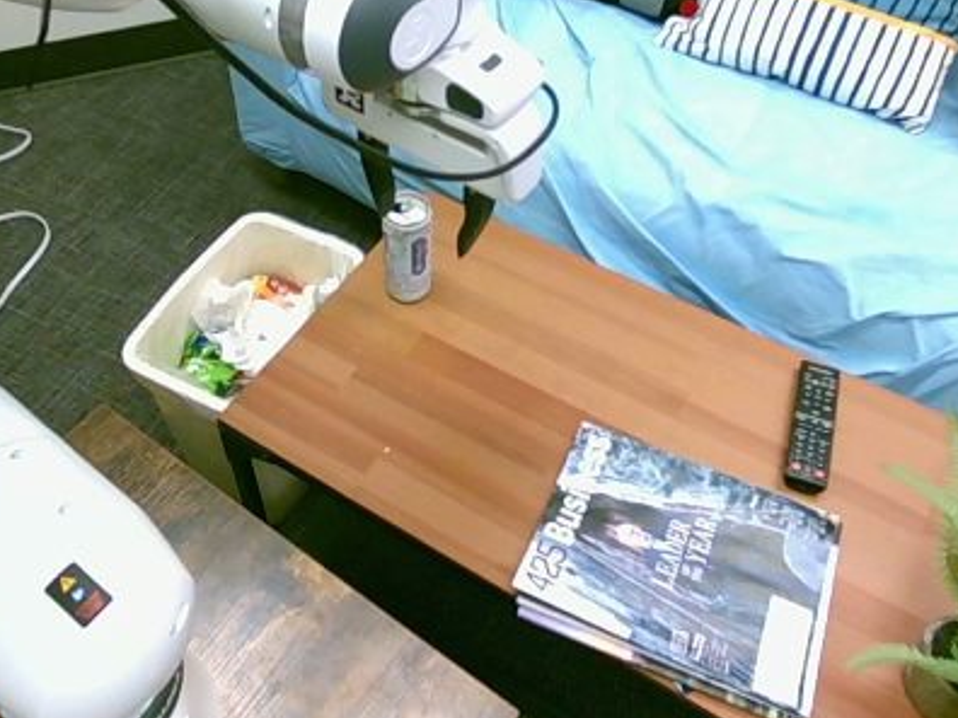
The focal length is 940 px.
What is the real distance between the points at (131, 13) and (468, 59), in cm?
31.9
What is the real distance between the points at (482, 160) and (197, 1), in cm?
24.3
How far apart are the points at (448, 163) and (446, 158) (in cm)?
0.4
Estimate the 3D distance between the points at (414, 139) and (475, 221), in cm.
8.7
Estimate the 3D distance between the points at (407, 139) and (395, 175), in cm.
8.4
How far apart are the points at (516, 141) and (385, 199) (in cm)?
19.2
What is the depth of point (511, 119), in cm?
68.1
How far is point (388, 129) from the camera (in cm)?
76.7
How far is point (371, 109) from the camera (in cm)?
76.6
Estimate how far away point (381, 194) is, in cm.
84.1
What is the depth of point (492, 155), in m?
0.706
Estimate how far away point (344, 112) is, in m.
0.790
